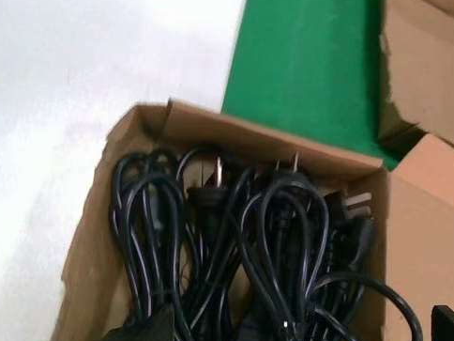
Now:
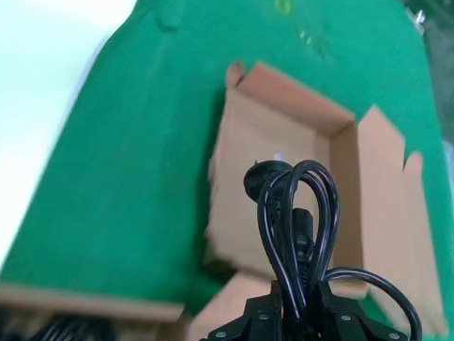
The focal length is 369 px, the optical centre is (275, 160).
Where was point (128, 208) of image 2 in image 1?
[308, 82]
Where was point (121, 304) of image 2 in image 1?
[333, 148]
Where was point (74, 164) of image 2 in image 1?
[259, 40]
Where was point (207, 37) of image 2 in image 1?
out of view
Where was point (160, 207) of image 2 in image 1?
[334, 83]
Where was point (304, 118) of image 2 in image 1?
[453, 8]
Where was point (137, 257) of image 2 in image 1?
[321, 126]
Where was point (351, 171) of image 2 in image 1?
out of view
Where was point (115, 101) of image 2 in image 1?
out of view
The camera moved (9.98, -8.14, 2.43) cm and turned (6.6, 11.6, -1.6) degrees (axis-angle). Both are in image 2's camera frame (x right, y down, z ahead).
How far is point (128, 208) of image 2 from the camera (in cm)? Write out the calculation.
Match in image 1: (308, 82)
Lens distortion: small
Without the rotation = (308, 82) rotated by (-6.6, -11.6, 1.6) degrees = (235, 125)
Parallax in x = 235 - 128 = 107 px
Pixels from centre = 235 - 275 = -40 px
Depth = (focal length * move right - pixels from centre * move ahead) / parallax = (369 * 9.98 - (-40) * 2.43) / 107 = (3682.62 - (-97.2)) / 107 = 3779.82 / 107 = 35.3 cm
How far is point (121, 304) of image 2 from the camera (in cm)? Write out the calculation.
Match in image 1: (333, 148)
Lens distortion: small
Without the rotation = (333, 148) rotated by (-6.6, -11.6, 1.6) degrees = (258, 191)
Parallax in x = 258 - 121 = 137 px
Pixels from centre = 258 - 275 = -17 px
Depth = (focal length * move right - pixels from centre * move ahead) / parallax = (369 * 9.98 - (-17) * 2.43) / 137 = (3682.62 - (-41.31)) / 137 = 3723.93 / 137 = 27.2 cm
